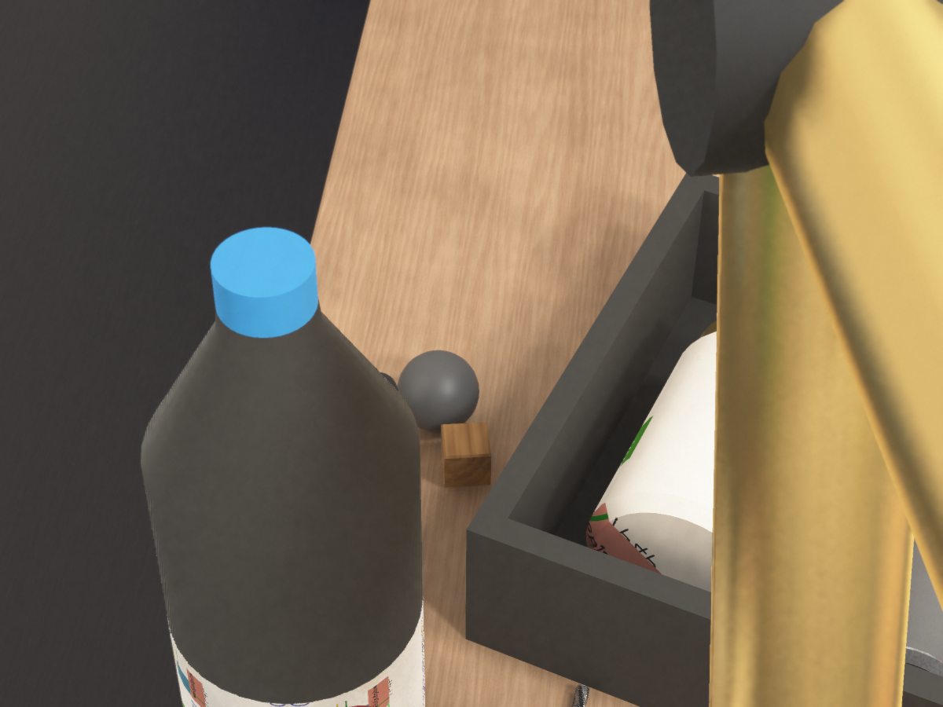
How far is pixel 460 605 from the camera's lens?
841 millimetres

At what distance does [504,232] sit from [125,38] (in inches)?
64.01

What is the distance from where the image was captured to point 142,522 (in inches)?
76.04

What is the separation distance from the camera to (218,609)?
59.0cm

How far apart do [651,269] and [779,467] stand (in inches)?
15.77

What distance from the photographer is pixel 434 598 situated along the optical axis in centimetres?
84.4

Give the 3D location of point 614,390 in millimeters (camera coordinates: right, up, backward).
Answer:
(67, -18, -886)

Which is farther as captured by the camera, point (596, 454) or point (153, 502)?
point (596, 454)

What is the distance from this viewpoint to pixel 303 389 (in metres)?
0.552

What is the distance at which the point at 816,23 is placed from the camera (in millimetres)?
431

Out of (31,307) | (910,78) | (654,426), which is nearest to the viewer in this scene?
(910,78)

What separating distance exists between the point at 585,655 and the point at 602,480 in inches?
4.60

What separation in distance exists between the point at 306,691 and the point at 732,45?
28.2 cm

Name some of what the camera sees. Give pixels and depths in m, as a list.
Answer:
- block (466, 454): 0.876 m
- ball (439, 389): 0.888 m

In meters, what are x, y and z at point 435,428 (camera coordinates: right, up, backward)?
(-0.017, -0.036, -0.898)

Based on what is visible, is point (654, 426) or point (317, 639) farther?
point (654, 426)

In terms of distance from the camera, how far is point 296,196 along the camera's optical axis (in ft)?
7.545

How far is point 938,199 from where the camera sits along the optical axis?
0.389 metres
